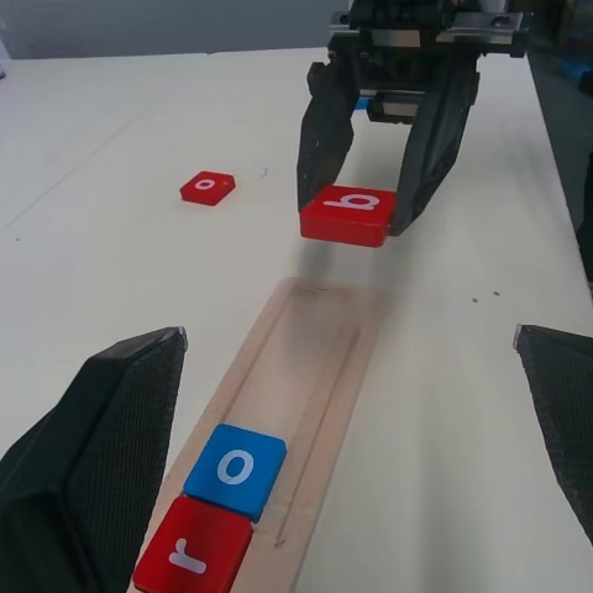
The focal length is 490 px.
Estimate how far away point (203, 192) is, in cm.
36.6
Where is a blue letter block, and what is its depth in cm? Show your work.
Pixel: (234, 472)
Opposite edges: (220, 505), (251, 431)
Size in pixels = √((251 - 220)² + (505 - 431)²) = 80 px
True size ≈ 3.3 cm
Distance = focal length · true size / size in pixels = 490 · 3.3 / 80 = 20.2 cm
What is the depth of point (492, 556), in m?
0.17
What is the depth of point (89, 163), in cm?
44.3
